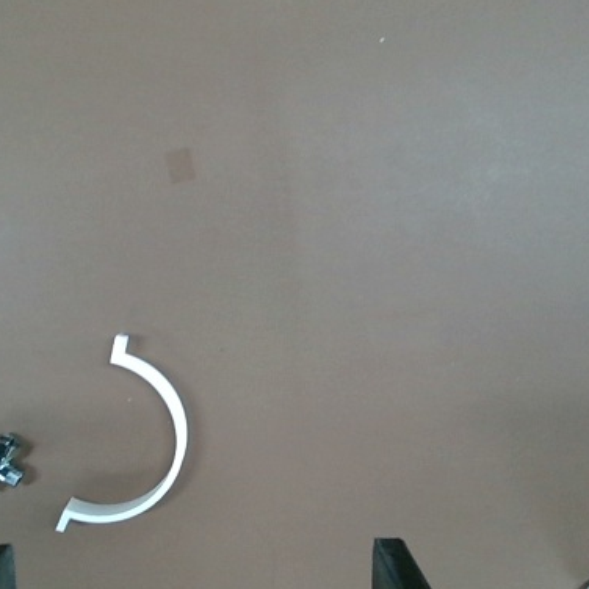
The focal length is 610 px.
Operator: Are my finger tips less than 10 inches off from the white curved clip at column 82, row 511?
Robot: Nope.
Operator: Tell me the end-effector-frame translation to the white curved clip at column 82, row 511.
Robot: Left 5.3 inches, then down 5.8 inches, then forward 15.5 inches.
